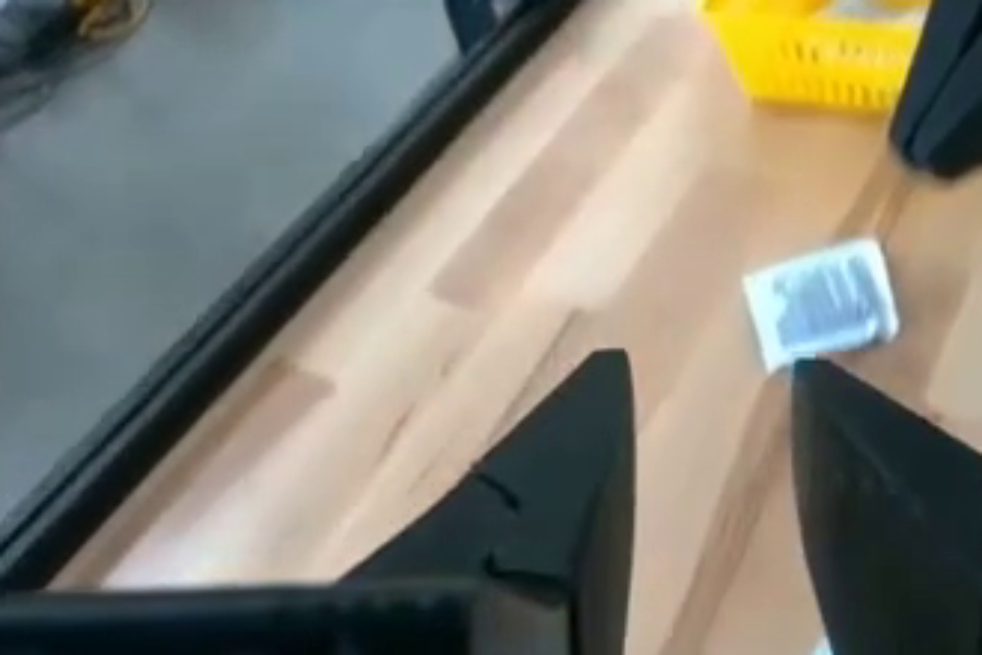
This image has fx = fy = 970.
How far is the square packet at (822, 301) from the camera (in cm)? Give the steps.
Physical size ≈ 5.4 cm
Edges: (754, 320), (889, 284)
Apparent size = √((889 - 754)² + (320 - 284)²) = 140 px
Depth = focal length · physical size / apparent size = 970 · 5.4 / 140 = 37.4 cm
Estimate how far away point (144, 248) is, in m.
2.001
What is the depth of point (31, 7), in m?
2.747
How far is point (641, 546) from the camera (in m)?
0.320
